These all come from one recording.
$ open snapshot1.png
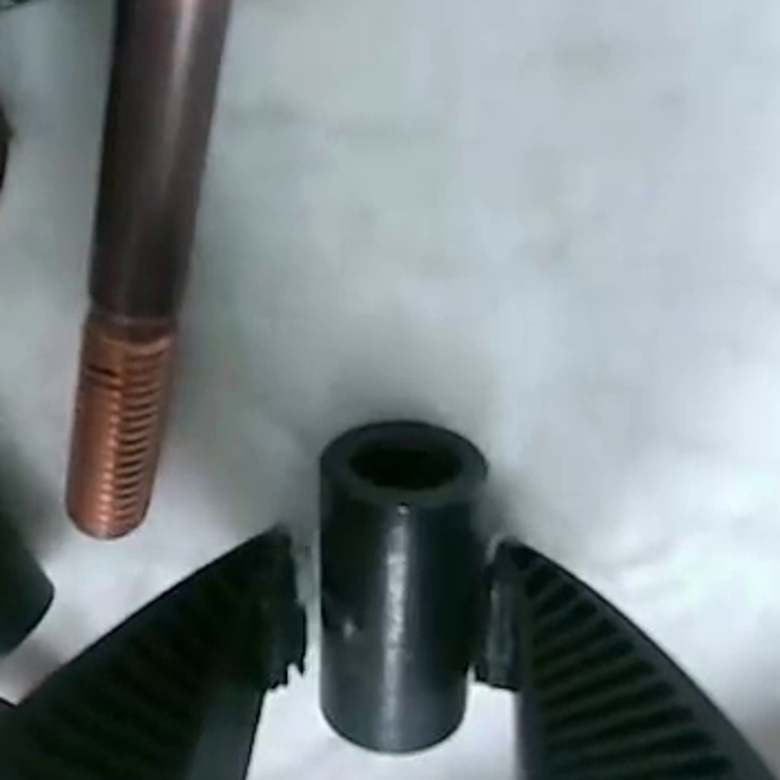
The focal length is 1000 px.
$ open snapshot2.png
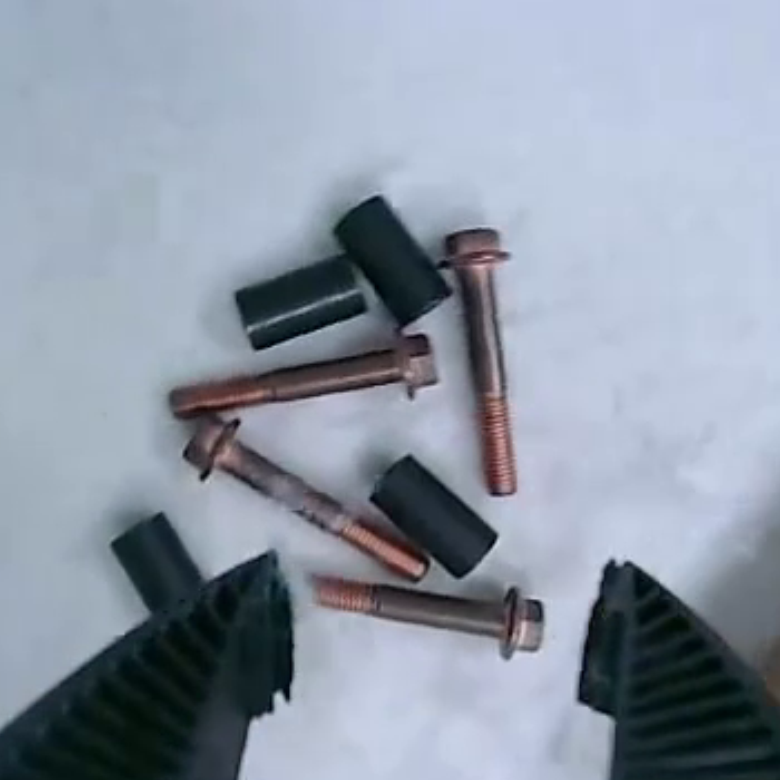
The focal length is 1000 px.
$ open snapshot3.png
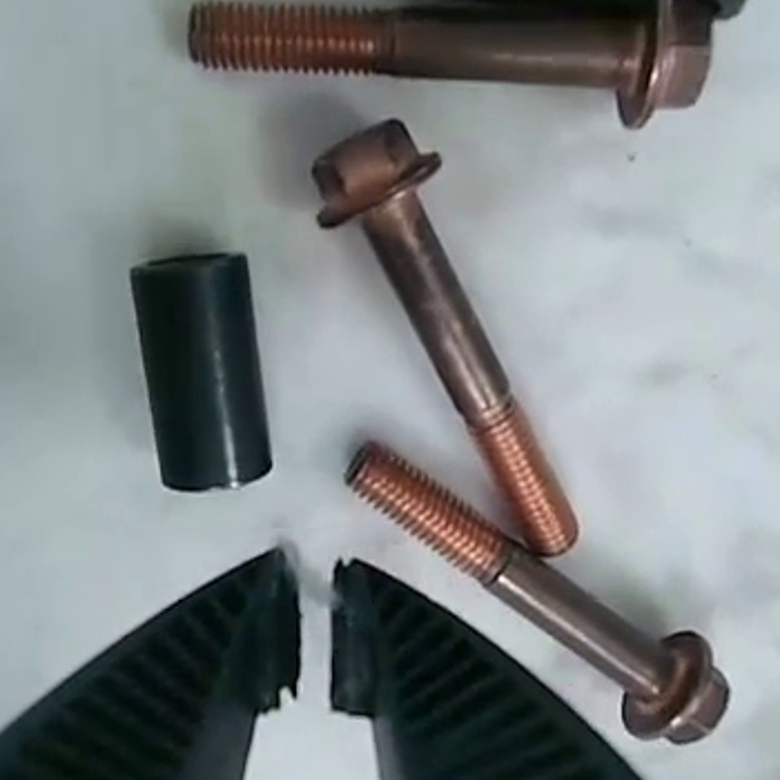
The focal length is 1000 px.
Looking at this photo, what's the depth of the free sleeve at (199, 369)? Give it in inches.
6
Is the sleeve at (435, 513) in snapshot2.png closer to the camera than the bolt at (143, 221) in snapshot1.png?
no
